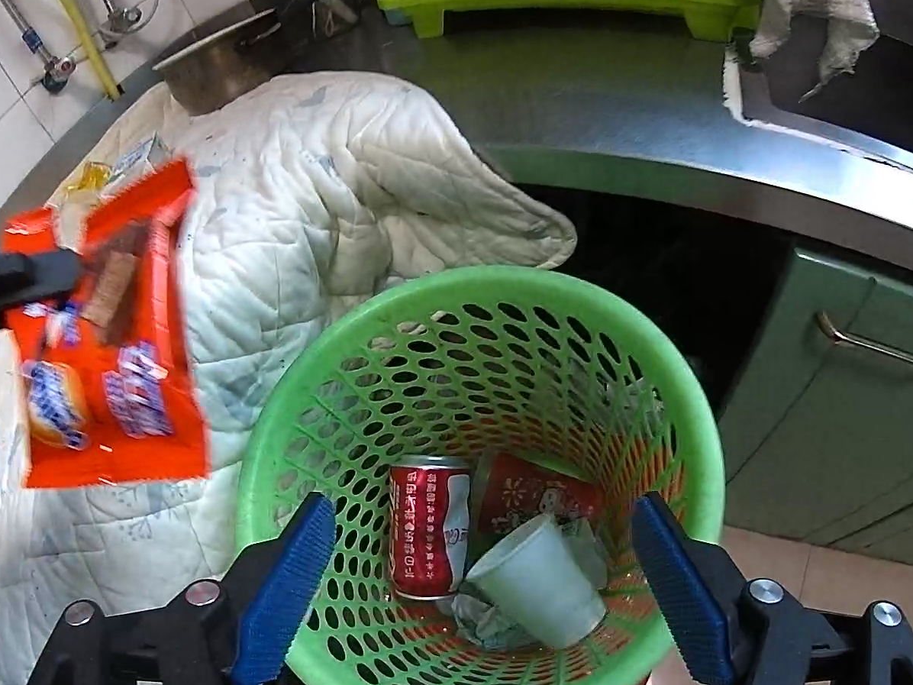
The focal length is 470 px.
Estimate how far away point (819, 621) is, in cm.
6.0
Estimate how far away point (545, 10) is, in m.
0.403
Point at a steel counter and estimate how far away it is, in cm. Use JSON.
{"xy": [633, 109], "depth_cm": 26.4}
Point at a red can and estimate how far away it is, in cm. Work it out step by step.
Position in the image: (427, 521)
Edges: (390, 527), (469, 528)
Span in pixels = sqrt((469 - 390)**2 + (528 - 527)**2) = 79 px
Real span ~ 6.1 cm
Distance = focal length * real span / span in pixels = 470 * 6.1 / 79 = 36.3 cm
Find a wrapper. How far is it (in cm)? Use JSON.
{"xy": [106, 345], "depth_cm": 10.7}
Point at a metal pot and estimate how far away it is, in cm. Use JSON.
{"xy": [214, 62], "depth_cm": 40.7}
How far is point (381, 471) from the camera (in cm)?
37.7
